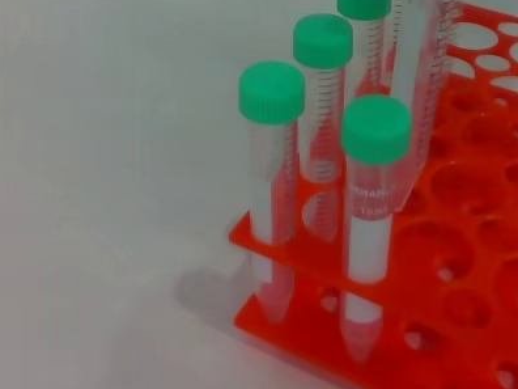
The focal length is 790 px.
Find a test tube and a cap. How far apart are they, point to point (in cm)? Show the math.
Test tube: at (271, 91), depth ≈ 24.1 cm
Cap: at (376, 119), depth ≈ 23.0 cm
Offset across the image ≈ 3.2 cm
Depth offset = 24.1 - 23.0 = 1.1 cm
Total distance = √(offset across the image² + depth offset²) = √(3.2² + 1.1²) = 3.4 cm
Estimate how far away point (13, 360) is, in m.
0.291
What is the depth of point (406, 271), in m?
0.263
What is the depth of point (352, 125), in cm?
22.8
